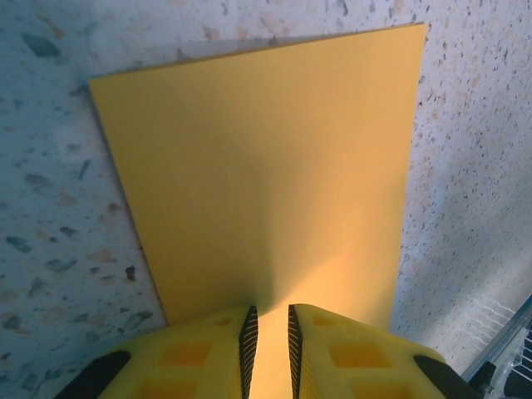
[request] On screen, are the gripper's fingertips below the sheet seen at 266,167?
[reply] Yes.
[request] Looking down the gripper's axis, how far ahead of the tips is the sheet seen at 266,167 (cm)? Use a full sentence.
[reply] Along the tool axis, the sheet seen at 266,167 sits beyond the tool tip by 0.6 cm.
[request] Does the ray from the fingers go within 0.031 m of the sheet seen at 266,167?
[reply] no
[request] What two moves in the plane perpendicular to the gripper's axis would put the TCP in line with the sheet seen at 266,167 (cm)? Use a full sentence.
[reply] Aligning the claw with the sheet seen at 266,167 in gripper coordinates takes 0.1 cm left and 4.4 cm up.
